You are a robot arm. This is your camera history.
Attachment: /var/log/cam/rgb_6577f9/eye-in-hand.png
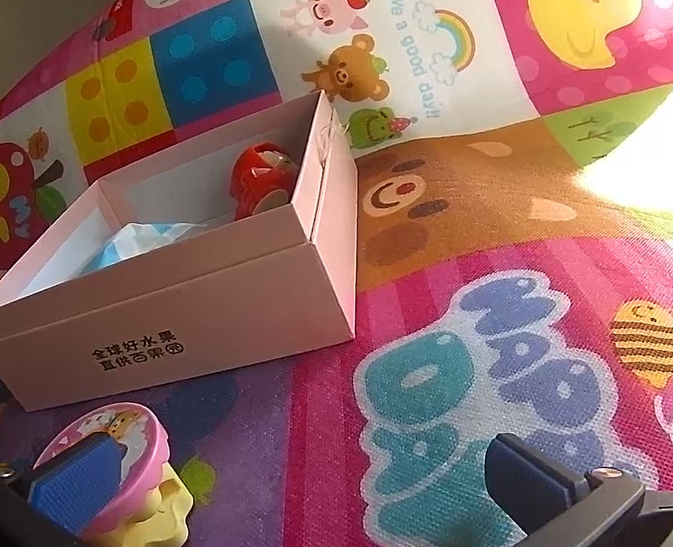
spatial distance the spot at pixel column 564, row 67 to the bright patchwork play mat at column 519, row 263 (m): 0.276
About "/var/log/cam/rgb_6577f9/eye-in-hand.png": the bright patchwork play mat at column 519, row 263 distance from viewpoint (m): 0.247
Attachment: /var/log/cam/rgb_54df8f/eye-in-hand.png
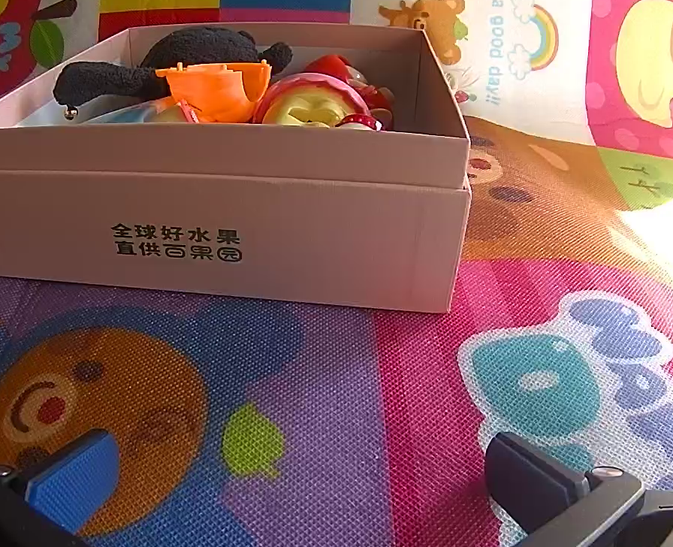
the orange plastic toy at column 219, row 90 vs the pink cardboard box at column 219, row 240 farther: orange plastic toy
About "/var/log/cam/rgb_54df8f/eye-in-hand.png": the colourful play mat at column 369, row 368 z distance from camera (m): 0.183
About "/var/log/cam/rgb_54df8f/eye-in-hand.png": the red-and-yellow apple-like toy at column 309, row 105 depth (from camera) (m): 0.231
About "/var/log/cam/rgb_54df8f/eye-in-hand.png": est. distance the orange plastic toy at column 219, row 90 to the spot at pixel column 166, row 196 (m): 0.073
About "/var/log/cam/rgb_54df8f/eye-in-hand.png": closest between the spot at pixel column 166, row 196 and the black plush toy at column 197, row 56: spot at pixel column 166, row 196
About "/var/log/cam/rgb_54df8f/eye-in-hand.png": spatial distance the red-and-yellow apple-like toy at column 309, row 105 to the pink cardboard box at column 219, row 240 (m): 0.077
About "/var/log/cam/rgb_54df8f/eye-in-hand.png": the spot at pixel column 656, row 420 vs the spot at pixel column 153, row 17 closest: spot at pixel column 656, row 420
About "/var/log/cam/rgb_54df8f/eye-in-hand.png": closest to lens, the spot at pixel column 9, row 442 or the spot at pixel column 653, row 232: spot at pixel column 9, row 442
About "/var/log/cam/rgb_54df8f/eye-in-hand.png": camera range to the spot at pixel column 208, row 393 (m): 0.170
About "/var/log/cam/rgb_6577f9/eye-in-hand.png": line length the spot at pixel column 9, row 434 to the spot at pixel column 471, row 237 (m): 0.278
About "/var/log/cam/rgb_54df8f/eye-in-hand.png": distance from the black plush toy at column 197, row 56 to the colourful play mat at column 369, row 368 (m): 0.184
